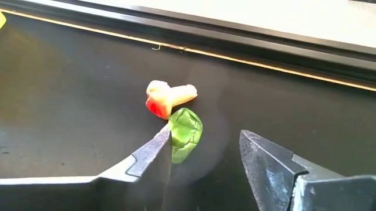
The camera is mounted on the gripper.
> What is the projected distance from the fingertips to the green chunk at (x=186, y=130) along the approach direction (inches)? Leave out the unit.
0.7
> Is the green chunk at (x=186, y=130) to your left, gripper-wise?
Yes.
